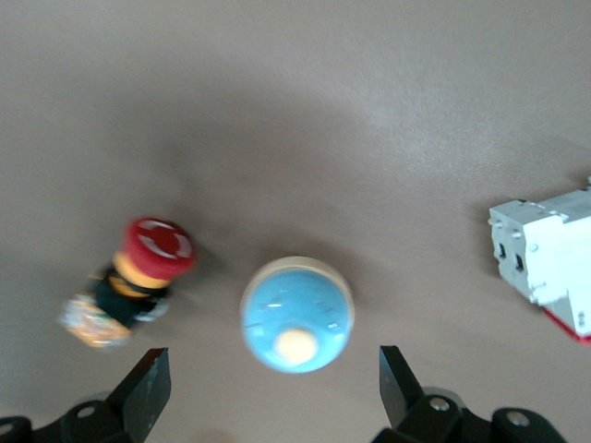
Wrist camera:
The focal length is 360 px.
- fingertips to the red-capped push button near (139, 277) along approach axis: 2.3 cm.
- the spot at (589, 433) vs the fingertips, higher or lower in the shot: Lower.
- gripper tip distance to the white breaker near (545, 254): 13.3 cm.
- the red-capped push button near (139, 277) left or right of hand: Left.
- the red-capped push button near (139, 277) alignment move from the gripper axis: Left: 7.0 cm, then up: 2.9 cm.
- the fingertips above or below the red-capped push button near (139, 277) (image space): Below.
